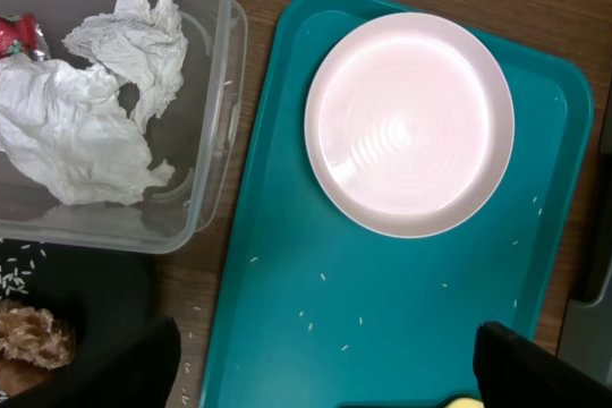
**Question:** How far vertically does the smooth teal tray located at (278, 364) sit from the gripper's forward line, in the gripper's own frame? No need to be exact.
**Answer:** 8 inches down

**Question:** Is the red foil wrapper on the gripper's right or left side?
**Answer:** left

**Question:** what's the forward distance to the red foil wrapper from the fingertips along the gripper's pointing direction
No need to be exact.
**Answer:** about 8 inches

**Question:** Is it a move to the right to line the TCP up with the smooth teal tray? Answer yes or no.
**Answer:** no

